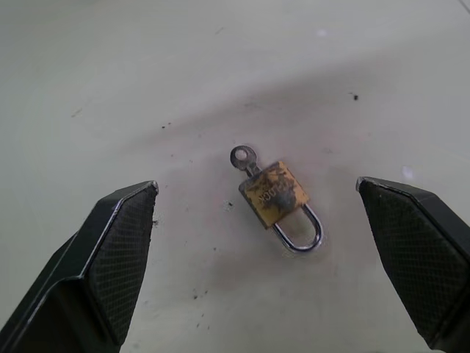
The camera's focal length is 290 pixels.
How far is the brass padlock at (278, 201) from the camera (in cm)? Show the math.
True size ≈ 5.8 cm
Edges: (238, 146), (313, 248)
Apparent size = √((313 − 238)² + (248 − 146)²) = 127 px
Distance = focal length × true size ÷ apparent size = 290 × 5.8 ÷ 127 = 13.2 cm
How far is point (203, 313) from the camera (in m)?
0.114
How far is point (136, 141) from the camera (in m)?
0.148
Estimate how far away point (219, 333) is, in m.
0.111
